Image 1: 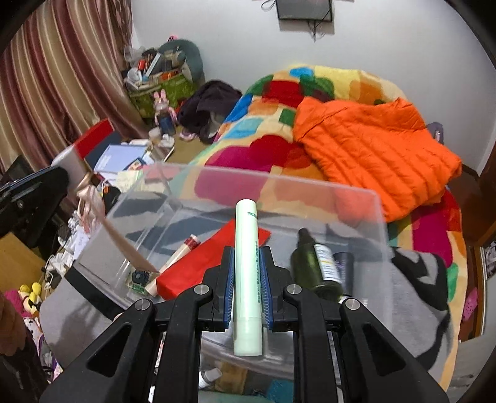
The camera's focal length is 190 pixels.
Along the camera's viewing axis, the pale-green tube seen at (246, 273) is 10 cm out.
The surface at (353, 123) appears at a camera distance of 38 cm.
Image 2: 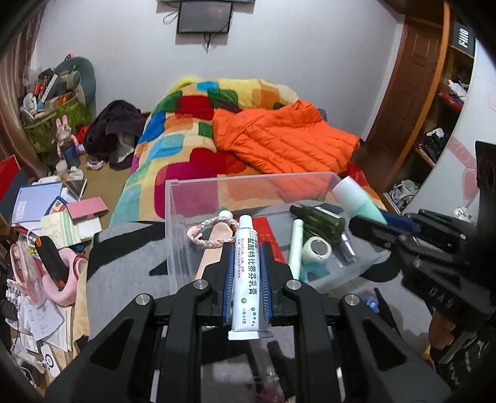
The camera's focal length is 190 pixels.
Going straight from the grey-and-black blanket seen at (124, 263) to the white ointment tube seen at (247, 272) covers 19 cm.
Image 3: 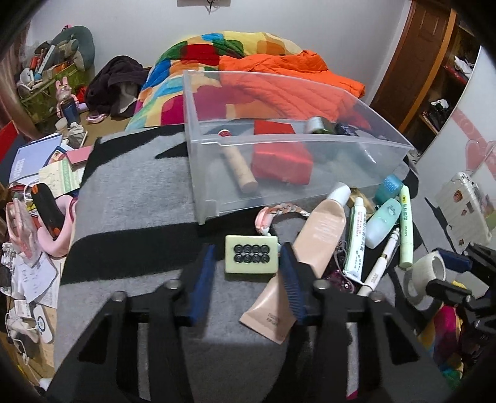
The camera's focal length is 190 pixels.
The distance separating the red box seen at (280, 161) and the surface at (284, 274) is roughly 7 cm.
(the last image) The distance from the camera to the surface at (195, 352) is 8 cm.
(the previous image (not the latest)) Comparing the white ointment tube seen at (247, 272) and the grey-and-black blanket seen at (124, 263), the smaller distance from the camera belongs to the white ointment tube.
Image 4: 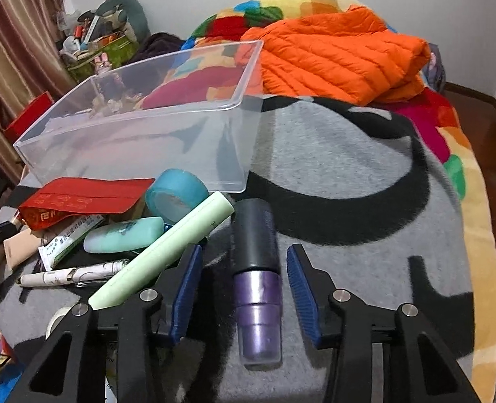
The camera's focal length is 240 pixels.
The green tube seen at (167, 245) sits 12 cm from the camera.
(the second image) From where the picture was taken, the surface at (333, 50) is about 127 cm away.
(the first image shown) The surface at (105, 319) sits 15 cm from the camera.
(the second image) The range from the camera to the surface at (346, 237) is 26 cm.
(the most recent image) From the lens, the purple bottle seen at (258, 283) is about 11 cm away.
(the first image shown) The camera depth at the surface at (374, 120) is 37 cm.
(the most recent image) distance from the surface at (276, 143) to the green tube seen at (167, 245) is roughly 13 cm
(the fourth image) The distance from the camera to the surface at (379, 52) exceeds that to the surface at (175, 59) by 10 cm.
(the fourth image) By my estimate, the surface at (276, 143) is 20 cm from the camera.
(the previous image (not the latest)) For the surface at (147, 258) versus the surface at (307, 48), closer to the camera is the surface at (147, 258).
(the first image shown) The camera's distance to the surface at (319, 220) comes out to 20 cm.
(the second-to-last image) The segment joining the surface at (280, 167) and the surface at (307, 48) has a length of 193 cm.
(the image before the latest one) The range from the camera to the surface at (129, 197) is 14 cm.
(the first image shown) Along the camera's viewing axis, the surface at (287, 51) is 112 cm out.
